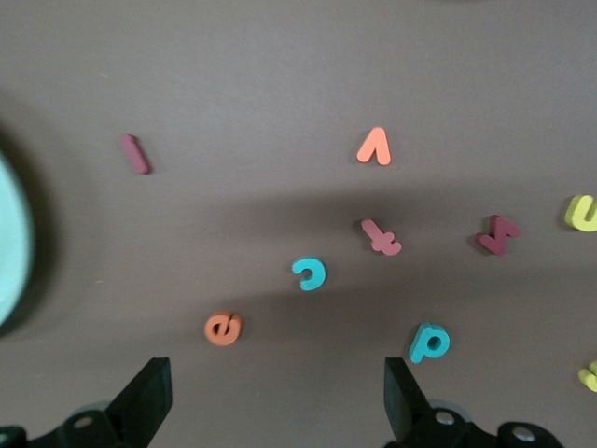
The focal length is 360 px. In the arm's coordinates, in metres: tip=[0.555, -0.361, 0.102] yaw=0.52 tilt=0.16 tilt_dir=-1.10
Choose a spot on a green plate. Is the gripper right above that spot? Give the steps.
Green plate: pixel (8, 243)
Going straight down, the gripper lands at: (288, 277)
Error right in the picture ≈ -0.192 m
Error up in the picture ≈ 0.034 m
Picture right, in the arm's axes = (cos(yaw), sin(yaw)) = (cos(0.52), sin(0.52)) = (0.868, 0.497)
Picture up, in the arm's axes = (-sin(yaw), cos(yaw)) = (-0.497, 0.868)
Move = error right · picture right + error up · picture up = -0.192 · (0.868, 0.497) + 0.034 · (-0.497, 0.868) = (-0.184, -0.066) m
New position = tip + move = (0.555, -0.361) + (-0.184, -0.066) = (0.371, -0.427) m
Length of the move = √((-0.184)² + (-0.066)²) = 0.195 m
Lined up (within 0.02 m)? 0.195 ≥ 0.02, so no
